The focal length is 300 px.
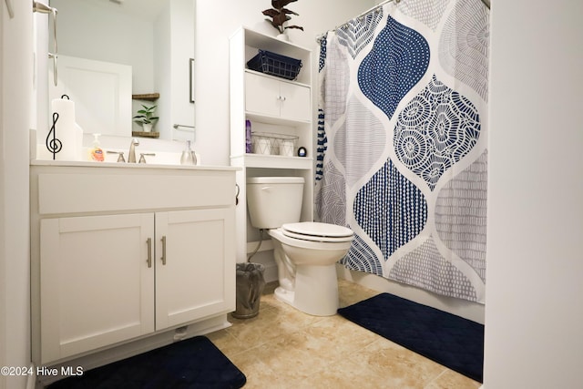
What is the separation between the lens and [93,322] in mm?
1101

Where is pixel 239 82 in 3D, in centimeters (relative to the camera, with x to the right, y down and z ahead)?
(-34, -72, 195)

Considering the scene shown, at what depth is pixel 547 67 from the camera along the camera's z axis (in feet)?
2.20

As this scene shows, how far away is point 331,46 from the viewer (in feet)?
7.48

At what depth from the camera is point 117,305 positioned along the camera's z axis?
1.15m

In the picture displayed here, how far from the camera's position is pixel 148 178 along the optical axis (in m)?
1.20

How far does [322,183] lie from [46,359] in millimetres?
1839

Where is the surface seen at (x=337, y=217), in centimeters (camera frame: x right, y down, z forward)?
(34, 17, 226)

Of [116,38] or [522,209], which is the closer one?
[522,209]

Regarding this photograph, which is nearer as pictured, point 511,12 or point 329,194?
point 511,12

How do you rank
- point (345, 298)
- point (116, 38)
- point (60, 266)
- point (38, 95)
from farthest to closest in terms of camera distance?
point (345, 298), point (116, 38), point (38, 95), point (60, 266)

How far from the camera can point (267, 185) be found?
1.93 metres

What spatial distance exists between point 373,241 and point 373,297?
1.16ft

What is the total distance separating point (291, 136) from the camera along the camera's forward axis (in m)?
2.32

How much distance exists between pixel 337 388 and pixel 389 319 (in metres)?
0.65

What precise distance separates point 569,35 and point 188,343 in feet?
5.32

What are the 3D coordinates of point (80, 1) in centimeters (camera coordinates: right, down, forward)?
(-107, -98, 153)

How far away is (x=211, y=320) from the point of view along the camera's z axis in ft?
4.86

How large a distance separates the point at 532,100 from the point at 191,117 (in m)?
1.70

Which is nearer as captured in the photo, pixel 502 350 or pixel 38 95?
pixel 502 350

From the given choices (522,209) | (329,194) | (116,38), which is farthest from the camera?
(329,194)

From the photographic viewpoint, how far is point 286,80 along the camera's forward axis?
6.86ft

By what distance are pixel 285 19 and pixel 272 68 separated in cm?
49
